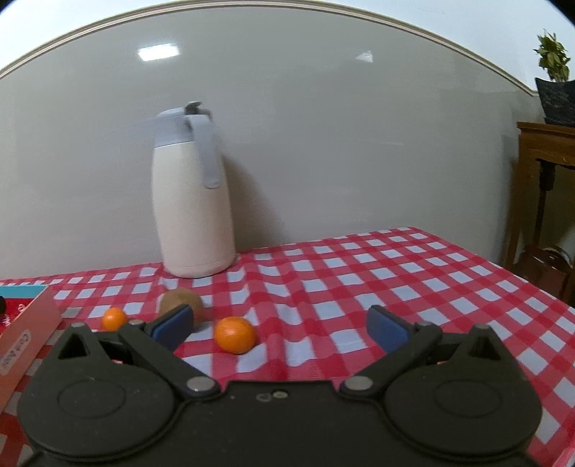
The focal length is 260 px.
measured depth of pixel (x=85, y=116) (inches) ... 15.1
measured depth of pixel (x=295, y=254) (inches) ... 18.2
measured depth of pixel (x=362, y=223) (inches) ... 22.8
measured depth of pixel (x=438, y=121) (inches) ... 21.6
measured depth of pixel (x=289, y=189) (inches) ... 20.6
measured depth of pixel (x=294, y=317) (inches) ... 11.3
